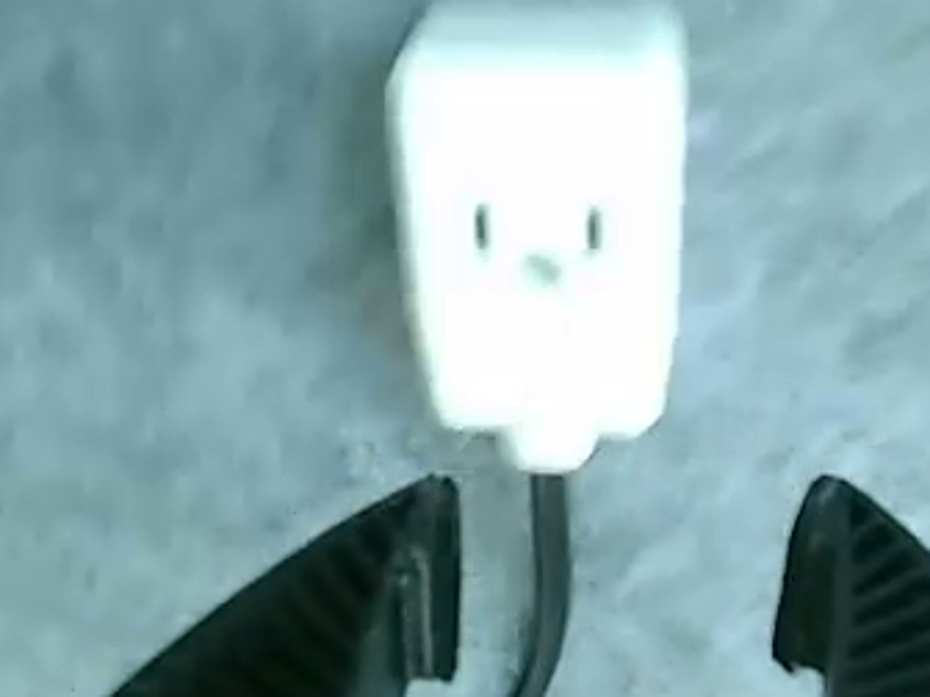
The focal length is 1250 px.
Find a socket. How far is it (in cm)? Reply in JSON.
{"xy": [541, 225], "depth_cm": 12.8}
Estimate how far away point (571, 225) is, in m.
0.128
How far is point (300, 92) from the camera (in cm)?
14.5
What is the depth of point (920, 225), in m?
0.152
